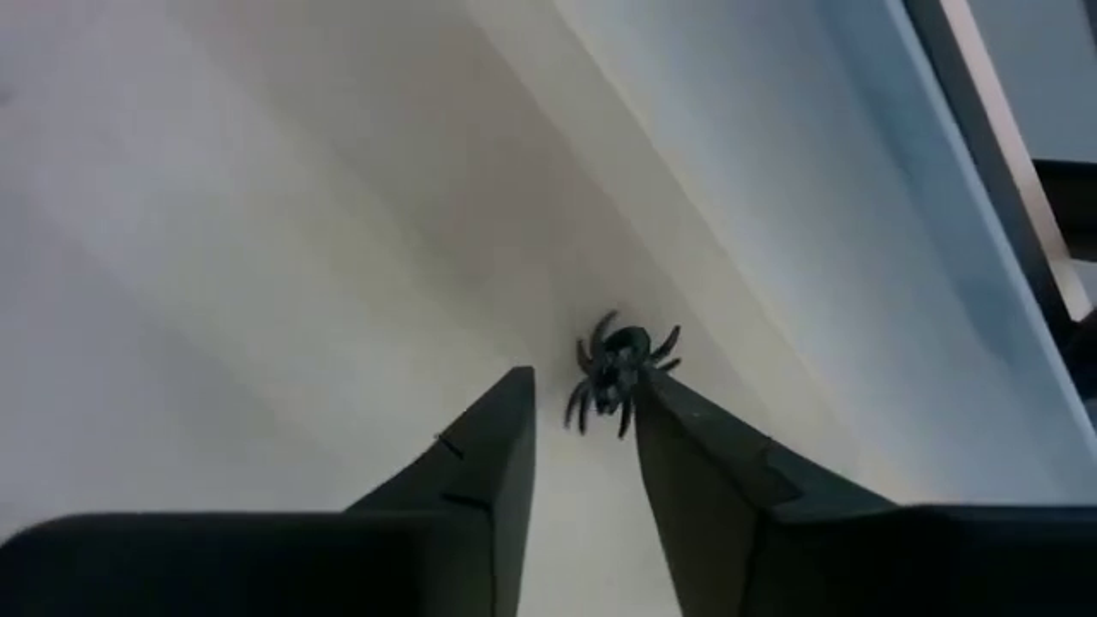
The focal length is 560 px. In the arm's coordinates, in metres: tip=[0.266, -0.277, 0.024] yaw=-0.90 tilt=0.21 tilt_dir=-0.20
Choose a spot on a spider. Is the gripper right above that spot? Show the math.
Spider: at (623, 353)
Spot straight below the gripper: (572, 358)
Error right in the image ≈ 0.013 m
Error up in the image ≈ 0.000 m
Image right, in the arm's axes = (cos(yaw), sin(yaw)) = (cos(-0.90), sin(-0.90)) = (0.622, -0.783)
Image up, in the arm's axes = (-sin(yaw), cos(yaw)) = (0.783, 0.622)
Move = error right × image right + error up × image up = 0.013 × (0.622, -0.783) + 0.000 × (0.783, 0.622) = (0.008, -0.010) m
Goal = tip + move = (0.266, -0.277) + (0.008, -0.010) = (0.274, -0.287) m
Distance to move = √(0.008² + (-0.010)²) = 0.013 m
Lined up (within 0.02 m)? 0.013 < 0.02, so yes
